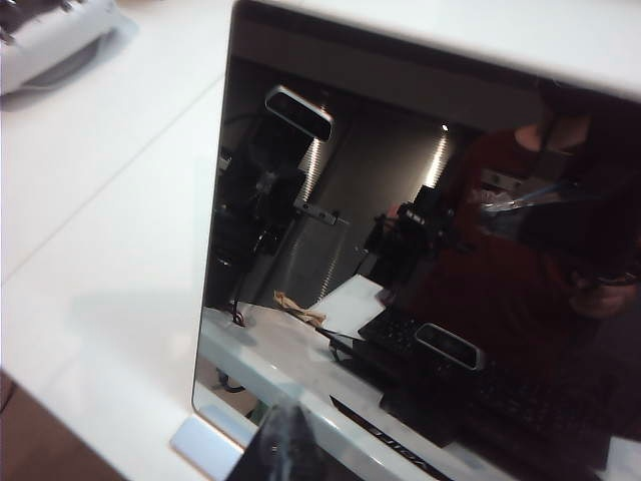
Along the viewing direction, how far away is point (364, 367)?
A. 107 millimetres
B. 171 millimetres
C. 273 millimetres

C

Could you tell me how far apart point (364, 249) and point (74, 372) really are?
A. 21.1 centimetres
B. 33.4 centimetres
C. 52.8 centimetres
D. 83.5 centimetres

A

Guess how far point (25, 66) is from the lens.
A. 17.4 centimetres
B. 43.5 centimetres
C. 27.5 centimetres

B

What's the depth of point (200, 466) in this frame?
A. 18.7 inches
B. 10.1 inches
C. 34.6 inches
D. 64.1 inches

B

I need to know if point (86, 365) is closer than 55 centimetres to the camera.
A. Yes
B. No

A

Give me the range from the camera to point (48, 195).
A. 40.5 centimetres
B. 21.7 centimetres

A

